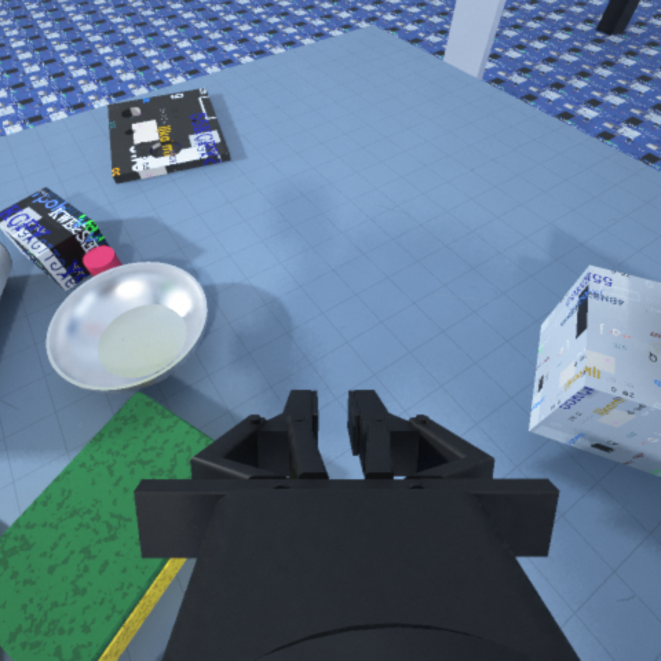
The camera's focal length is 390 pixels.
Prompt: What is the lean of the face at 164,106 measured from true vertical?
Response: 90 deg

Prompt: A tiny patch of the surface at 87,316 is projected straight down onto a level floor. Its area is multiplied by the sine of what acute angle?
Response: 44 deg

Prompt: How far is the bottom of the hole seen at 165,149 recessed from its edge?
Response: 0.003 metres

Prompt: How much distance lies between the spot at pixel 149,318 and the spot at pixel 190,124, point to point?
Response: 0.243 metres

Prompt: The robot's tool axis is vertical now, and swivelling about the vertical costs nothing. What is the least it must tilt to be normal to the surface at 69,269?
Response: 90 deg

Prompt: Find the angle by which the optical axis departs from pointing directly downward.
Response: 34 deg

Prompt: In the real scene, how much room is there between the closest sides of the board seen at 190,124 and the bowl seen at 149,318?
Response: 0.140 metres

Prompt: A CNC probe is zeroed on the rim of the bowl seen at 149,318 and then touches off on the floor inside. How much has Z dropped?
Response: 0.023 metres

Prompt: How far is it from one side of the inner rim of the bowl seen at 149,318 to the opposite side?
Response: 0.093 metres

